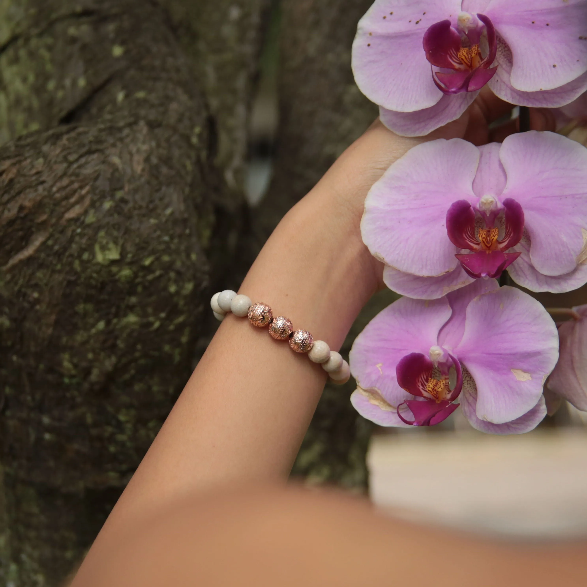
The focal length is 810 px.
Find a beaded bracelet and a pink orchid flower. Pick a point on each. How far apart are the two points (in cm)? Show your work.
Beaded bracelet: at (282, 331), depth ≈ 32.4 cm
Pink orchid flower: at (456, 360), depth ≈ 32.0 cm
Difference in the image plane ≈ 7.0 cm
Depth difference = 32.4 − 32.0 = 0.4 cm
Total distance = √(difference in the image plane² + depth difference²) = √(7.0² + 0.4²) = 7.0 cm
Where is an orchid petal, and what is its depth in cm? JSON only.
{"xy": [507, 352], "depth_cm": 31.6}
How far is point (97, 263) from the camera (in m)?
0.376
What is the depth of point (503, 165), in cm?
32.3
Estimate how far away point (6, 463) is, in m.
0.416
